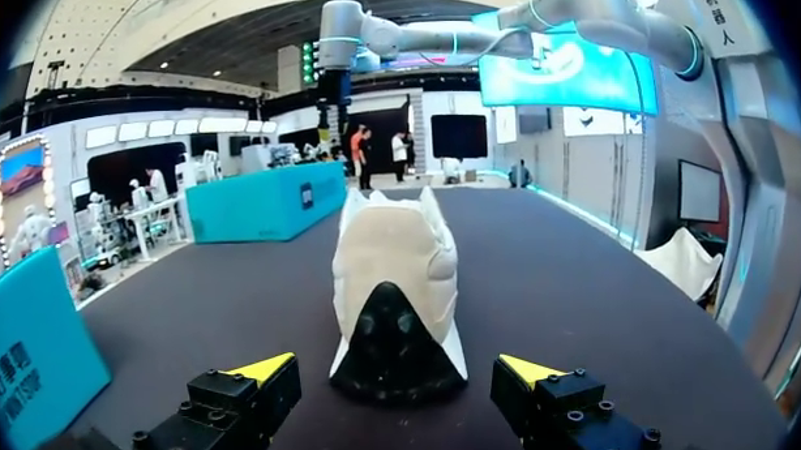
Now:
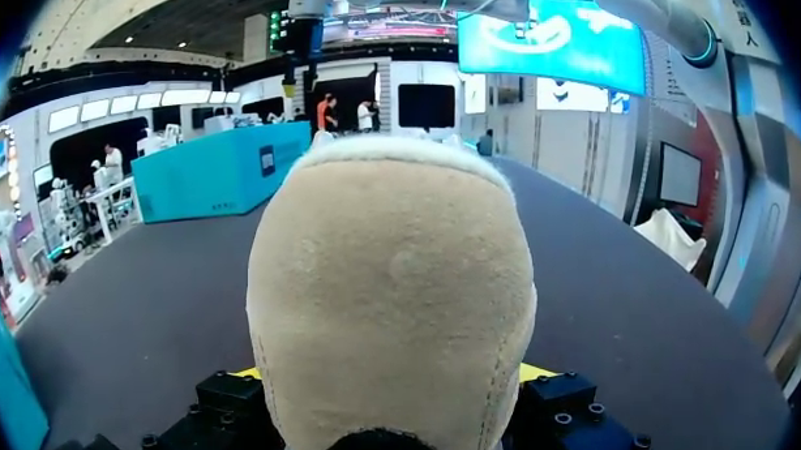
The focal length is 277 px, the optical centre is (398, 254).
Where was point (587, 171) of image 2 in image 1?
[615, 195]
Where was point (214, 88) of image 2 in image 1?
[251, 117]
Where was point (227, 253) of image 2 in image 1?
[272, 270]
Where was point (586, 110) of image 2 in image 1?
[610, 133]
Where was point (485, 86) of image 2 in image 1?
[515, 115]
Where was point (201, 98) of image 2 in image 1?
[238, 126]
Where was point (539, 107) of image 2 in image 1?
[567, 134]
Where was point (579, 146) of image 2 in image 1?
[607, 171]
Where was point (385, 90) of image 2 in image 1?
[418, 121]
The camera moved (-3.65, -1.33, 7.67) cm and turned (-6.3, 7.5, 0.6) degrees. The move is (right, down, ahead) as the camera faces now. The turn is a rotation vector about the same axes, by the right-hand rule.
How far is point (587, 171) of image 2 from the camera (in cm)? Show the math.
Match in image 1: (615, 195)
Lens distortion: too large to triangulate
Depth ≈ 306.0 cm
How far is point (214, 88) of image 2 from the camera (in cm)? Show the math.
Match in image 1: (251, 117)
Lens distortion: too large to triangulate
Depth ≈ 474.2 cm
